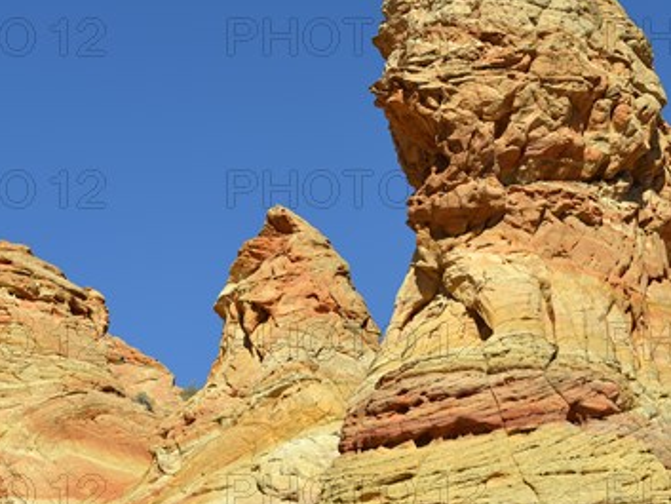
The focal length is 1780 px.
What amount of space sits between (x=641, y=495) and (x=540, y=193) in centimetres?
715

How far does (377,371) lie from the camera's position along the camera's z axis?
29.0m

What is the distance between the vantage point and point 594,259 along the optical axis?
2891 cm

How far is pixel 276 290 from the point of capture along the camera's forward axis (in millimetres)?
44900

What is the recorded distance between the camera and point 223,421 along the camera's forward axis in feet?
133

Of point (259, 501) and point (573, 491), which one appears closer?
point (573, 491)

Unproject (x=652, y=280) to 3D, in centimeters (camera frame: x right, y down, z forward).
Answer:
(544, 49, 3025)

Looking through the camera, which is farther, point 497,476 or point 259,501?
point 259,501

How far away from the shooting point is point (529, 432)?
81.4ft

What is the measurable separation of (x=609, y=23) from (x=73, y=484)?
18092 mm

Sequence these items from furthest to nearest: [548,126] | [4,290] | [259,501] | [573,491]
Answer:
[4,290] > [259,501] > [548,126] > [573,491]

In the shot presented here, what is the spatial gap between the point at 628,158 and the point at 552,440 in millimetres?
7527

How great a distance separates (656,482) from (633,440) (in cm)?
112

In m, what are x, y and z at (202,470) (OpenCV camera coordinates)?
(-2.89, 4.75, 38.84)

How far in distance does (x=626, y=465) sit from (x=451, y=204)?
6819 millimetres

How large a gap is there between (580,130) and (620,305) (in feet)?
10.8

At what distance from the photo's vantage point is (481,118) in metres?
29.5

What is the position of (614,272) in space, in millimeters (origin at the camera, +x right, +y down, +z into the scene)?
(4601, 345, 29114)

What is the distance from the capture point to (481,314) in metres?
27.6

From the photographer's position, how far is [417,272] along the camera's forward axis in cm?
2997

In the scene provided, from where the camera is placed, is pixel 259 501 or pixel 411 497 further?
pixel 259 501

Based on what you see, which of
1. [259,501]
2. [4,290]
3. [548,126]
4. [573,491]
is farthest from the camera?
[4,290]

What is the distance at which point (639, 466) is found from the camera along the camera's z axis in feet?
78.5
